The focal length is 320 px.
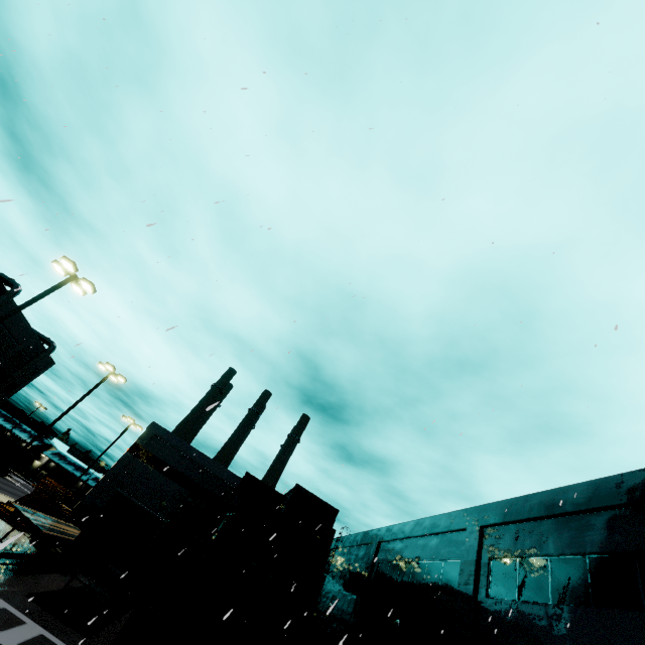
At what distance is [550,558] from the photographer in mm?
11688

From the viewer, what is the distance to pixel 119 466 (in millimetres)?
30531

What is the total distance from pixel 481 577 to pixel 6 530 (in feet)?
78.3

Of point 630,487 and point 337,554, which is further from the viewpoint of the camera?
point 337,554

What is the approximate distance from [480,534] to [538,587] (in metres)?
3.53

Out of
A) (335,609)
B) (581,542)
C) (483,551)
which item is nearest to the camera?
(581,542)

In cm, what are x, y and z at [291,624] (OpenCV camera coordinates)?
(-119, 1172, 1252)

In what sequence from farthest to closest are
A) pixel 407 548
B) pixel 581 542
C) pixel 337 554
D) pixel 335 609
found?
pixel 337 554 → pixel 335 609 → pixel 407 548 → pixel 581 542

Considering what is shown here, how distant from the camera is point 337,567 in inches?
1112

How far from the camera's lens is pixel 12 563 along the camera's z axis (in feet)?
44.9

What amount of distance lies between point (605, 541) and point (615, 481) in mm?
1922

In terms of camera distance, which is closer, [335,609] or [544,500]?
[544,500]

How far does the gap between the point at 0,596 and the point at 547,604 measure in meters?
17.9

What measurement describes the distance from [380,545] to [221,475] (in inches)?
677

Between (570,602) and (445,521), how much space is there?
7.78 m

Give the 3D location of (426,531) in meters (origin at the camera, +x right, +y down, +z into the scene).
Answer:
(6.09, 12.22, 18.84)

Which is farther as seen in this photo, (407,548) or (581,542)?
(407,548)

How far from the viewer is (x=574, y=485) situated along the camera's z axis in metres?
12.0

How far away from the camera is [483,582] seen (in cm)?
1362

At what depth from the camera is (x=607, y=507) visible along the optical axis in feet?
34.9

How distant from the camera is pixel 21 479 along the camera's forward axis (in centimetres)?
6544

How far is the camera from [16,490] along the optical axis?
4169 centimetres

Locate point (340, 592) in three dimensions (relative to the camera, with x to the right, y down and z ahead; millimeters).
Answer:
(1375, 21016, 25141)
